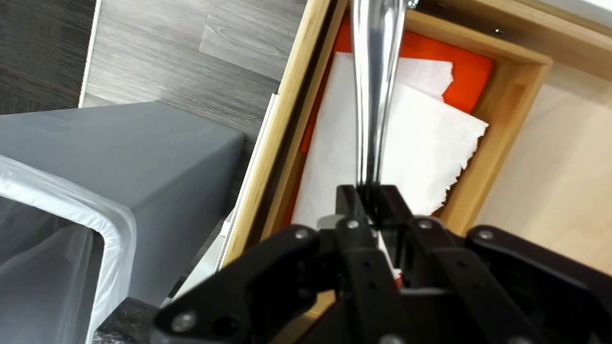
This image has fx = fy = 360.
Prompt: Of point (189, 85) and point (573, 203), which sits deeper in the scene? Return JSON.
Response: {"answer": "point (189, 85)"}

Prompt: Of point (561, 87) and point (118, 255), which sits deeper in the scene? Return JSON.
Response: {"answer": "point (118, 255)"}

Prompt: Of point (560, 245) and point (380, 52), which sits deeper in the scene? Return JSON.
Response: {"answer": "point (560, 245)"}

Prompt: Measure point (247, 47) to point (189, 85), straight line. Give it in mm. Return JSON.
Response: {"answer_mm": 203}

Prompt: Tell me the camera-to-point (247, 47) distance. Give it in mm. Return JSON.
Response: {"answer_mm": 1016}

